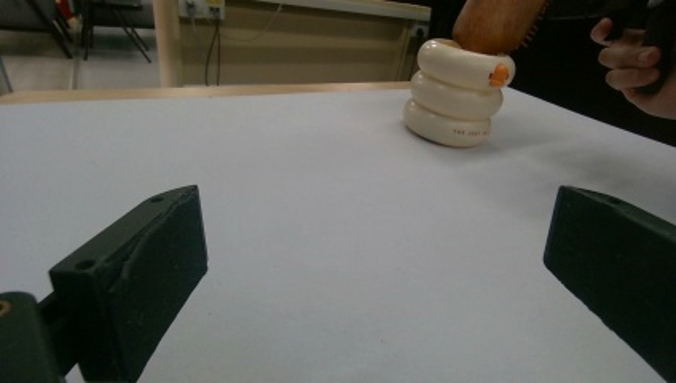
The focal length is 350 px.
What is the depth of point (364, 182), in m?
0.293
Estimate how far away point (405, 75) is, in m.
2.109
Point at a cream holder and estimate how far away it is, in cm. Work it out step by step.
Position in the image: (451, 107)
Edge pixels: (444, 144), (469, 52)
Apparent span = sqrt((469 - 444)**2 + (144 - 52)**2) = 95 px
Real span ~ 9.5 cm
Distance from the camera = focal length * real span / apparent span = 350 * 9.5 / 95 = 35.0 cm
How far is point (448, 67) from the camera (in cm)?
34.8
